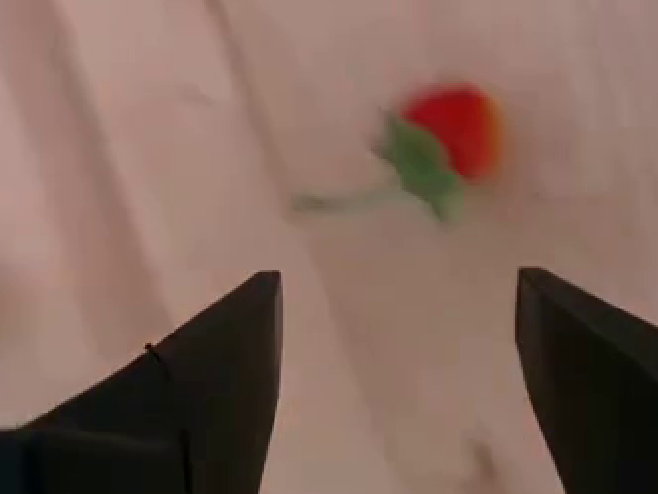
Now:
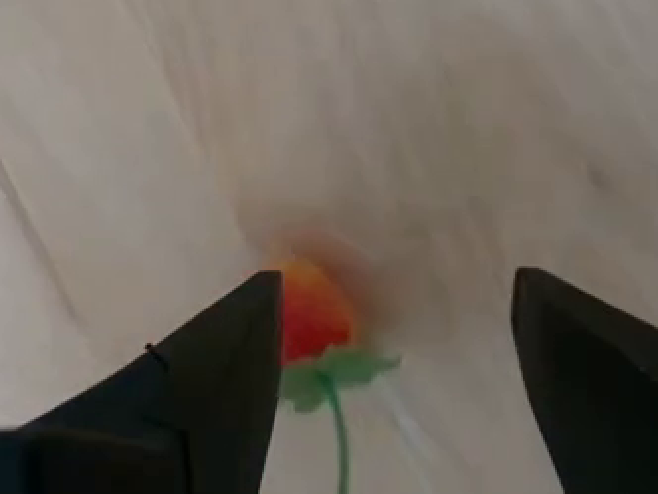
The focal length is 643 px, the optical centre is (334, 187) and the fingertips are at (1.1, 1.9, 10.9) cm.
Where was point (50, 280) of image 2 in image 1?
[275, 179]
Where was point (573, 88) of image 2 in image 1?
out of view
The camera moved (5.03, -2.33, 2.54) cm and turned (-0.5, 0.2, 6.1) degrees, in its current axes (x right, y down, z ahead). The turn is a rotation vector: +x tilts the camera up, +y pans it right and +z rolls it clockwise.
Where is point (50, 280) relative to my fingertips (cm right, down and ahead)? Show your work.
Match in image 1: (275, 179)
Lens distortion: small
Without the rotation = (275, 179) rotated by (0.5, -0.2, -6.1) degrees = (272, 180)
Shift in x = 272 − 50 = 222 px
Pixels from centre = 272 − 334 = -62 px
Depth = (focal length × move right − pixels from centre × move ahead) ÷ shift = (643 × 5.03 − (-62) × 2.54) ÷ 222 = (3234.29 − (-157.48)) ÷ 222 = 3391.77 ÷ 222 = 15.3 cm
Right of the camera = (x − centre x) × depth ÷ focal length = (50 − 334) × 15.3 ÷ 643 = -6.8 cm
Down from the camera = (y − centre y) × depth ÷ focal length = (280 − 187) × 15.3 ÷ 643 = 2.2 cm
Offset = (right, down, depth) − fingertips = (-6.8, 2.2, 15.3) − (1.1, 1.9, 10.9) = (-7.9, 0.3, 4.4) cm
Is that point where the fingertips would close? no
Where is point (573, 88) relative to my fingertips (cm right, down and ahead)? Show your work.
Match in image 1: out of view, so can't triangulate
Estimated depth ≈ 12.1 cm
Right of the camera = (x − centre x) × depth ÷ focal length = (573 − 334) × 12.1 ÷ 643 = 4.5 cm
Down from the camera = (y − centre y) × depth ÷ focal length = (88 − 187) × 12.1 ÷ 643 = -1.9 cm
Offset = (right, down, depth) − fingertips = (4.5, -1.9, 12.1) − (1.1, 1.9, 10.9) = (3.4, -3.8, 1.2) cm
Is that point where the fingertips would close? no
